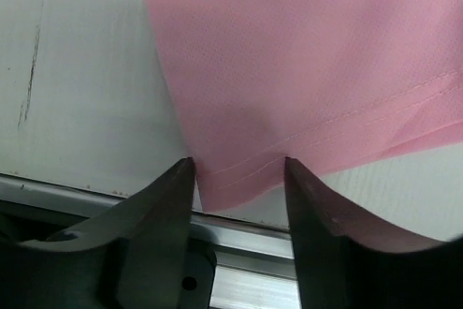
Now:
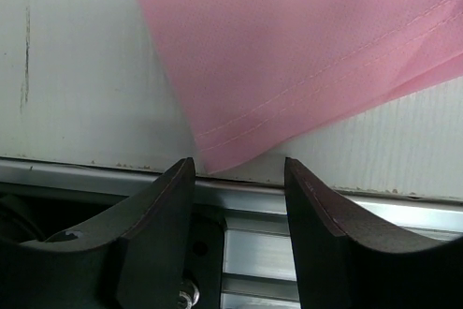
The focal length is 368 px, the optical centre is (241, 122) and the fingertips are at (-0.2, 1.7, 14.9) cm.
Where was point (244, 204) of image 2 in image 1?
[235, 242]
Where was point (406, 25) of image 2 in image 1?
[406, 92]
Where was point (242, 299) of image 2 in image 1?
out of view
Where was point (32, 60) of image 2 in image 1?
[36, 78]
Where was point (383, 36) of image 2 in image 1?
[385, 100]
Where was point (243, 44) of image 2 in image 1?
[254, 88]
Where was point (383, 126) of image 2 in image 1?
[375, 181]
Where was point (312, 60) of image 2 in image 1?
[317, 113]
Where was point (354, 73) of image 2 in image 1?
[354, 130]
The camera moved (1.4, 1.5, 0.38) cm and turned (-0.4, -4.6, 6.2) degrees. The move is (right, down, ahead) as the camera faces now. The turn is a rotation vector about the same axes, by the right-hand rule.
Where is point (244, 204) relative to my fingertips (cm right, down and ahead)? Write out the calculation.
In image 1: (235, 242)
Lens distortion: small
With the camera's turn undone = (235, 242) rotated by (0.4, 4.6, -6.2) degrees = (277, 238)
Disparity in y = 238 - 204 = 34 px
Pixels from centre = 238 - 122 = 116 px
Depth = (focal length · move down - pixels from centre · move ahead) / disparity = (368 · 1.5 - 116 · 0.38) / 34 = (552 - 44.08) / 34 = 507.92 / 34 = 14.9 cm
Right of the camera = (x - centre x) · depth / focal length = (244 - 241) · 14.9 / 368 = 0.1 cm
Down from the camera = (y - centre y) · depth / focal length = (204 - 122) · 14.9 / 368 = 3.3 cm
Offset = (right, down, depth) - fingertips = (0.1, 3.3, 14.9) - (-0.2, 1.7, 14.9) = (0.3, 1.6, 0.0) cm
Is that point where the fingertips would close? yes
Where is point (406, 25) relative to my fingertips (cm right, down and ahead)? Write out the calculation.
In image 1: (406, 92)
Lens distortion: small
With the camera's turn undone = (406, 92) rotated by (0.4, 4.6, -6.2) degrees = (438, 68)
Disparity in y = 68 - 25 = 43 px
Pixels from centre = 68 - 122 = -54 px
Depth = (focal length · move down - pixels from centre · move ahead) / disparity = (368 · 1.5 - (-54) · 0.38) / 43 = (552 - (-20.52)) / 43 = 572.52 / 43 = 13.3 cm
Right of the camera = (x - centre x) · depth / focal length = (406 - 241) · 13.3 / 368 = 6.0 cm
Down from the camera = (y - centre y) · depth / focal length = (25 - 122) · 13.3 / 368 = -3.5 cm
Offset = (right, down, depth) - fingertips = (6.0, -3.5, 13.3) - (-0.2, 1.7, 14.9) = (6.2, -5.2, -1.6) cm
Is that point where the fingertips would close? no
